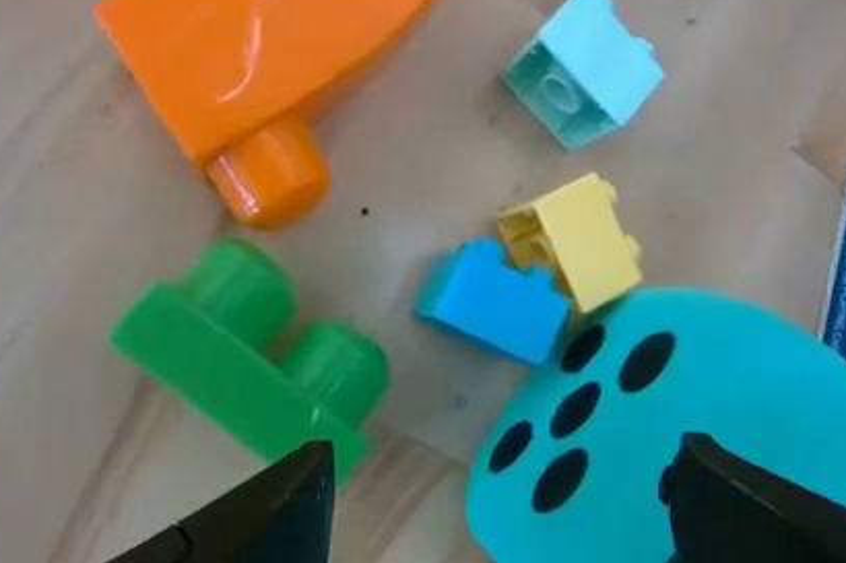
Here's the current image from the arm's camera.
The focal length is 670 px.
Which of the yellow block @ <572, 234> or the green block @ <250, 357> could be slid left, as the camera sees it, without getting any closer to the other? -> the green block
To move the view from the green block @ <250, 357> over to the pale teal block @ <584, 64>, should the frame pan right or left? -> right
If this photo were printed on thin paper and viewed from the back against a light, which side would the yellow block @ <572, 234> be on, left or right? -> left
